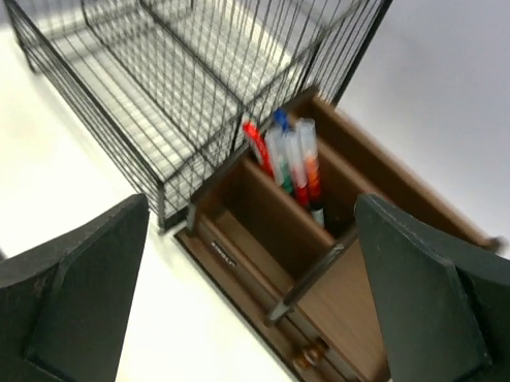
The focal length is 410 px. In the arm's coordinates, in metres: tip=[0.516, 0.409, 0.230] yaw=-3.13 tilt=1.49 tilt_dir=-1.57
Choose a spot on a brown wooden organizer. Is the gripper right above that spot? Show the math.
Brown wooden organizer: pixel (253, 269)
Spot straight below the gripper: (196, 340)
Offset right in the picture ≈ 0.036 m
Offset up in the picture ≈ 0.042 m
Picture right, in the arm's axes = (cos(yaw), sin(yaw)) = (cos(-3.13), sin(-3.13)) = (-1.000, -0.012)
Picture up, in the arm's axes = (-sin(yaw), cos(yaw)) = (0.012, -1.000)
Move = offset right × picture right + offset up × picture up = 0.036 × (-1.000, -0.012) + 0.042 × (0.012, -1.000) = (-0.035, -0.042) m
New position = tip + move = (0.516, 0.409) + (-0.035, -0.042) = (0.481, 0.367) m
Distance to move = √((-0.035)² + (-0.042)²) = 0.055 m
Lined up (within 0.02 m)? 0.055 ≥ 0.02, so no
